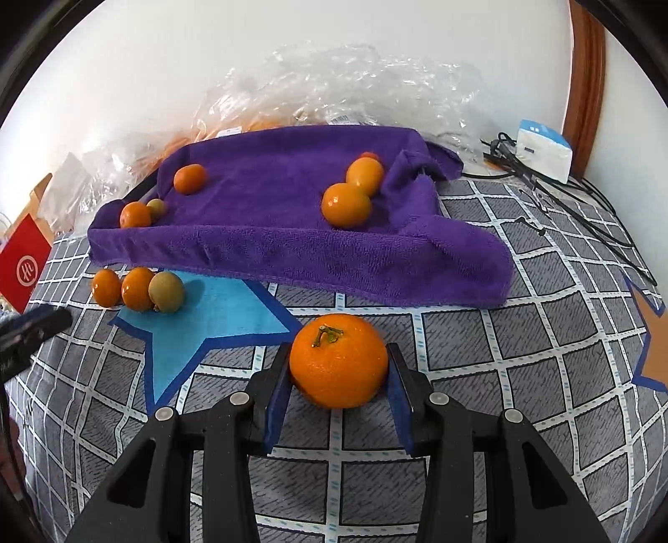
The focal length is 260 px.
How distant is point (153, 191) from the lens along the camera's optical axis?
0.25 m

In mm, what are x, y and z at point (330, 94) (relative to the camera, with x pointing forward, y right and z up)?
(300, -12, 277)

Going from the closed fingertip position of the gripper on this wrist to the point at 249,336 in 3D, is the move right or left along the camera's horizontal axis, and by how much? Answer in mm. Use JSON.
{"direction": "left", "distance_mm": 51}

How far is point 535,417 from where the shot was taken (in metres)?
0.09

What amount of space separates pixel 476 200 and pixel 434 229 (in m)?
0.12

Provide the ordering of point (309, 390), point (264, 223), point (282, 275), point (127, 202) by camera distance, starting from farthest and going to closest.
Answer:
1. point (127, 202)
2. point (264, 223)
3. point (282, 275)
4. point (309, 390)

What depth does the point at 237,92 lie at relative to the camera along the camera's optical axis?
0.30 m

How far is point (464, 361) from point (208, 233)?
16.3cm

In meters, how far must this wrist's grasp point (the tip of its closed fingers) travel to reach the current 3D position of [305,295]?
0.04

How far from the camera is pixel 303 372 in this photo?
9.1cm

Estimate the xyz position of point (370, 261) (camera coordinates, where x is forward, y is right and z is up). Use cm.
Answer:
(13.0, 1.6, 1.2)

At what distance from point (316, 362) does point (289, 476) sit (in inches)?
2.22

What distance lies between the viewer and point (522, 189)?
0.22 m

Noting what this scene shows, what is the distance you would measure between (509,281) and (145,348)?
0.24 m

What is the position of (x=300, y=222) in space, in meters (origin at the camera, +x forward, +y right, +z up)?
(0.189, -0.029, 0.047)

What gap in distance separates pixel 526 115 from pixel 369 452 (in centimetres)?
56.7

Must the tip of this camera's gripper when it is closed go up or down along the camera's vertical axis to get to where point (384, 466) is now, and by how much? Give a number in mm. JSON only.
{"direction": "down", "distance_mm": 41}

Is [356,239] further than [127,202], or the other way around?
[127,202]

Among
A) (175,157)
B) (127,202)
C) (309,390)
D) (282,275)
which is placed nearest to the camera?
(309,390)

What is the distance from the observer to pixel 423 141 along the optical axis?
22.7 cm

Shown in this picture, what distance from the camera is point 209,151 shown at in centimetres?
29.2

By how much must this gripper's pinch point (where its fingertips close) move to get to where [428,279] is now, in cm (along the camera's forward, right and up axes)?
(0.2, 4.7, 3.9)

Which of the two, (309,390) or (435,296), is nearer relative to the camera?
(309,390)

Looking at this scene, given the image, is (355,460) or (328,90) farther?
(328,90)

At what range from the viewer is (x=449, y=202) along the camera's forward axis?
0.672ft

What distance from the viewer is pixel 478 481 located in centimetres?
7.7

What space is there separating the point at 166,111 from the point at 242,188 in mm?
388
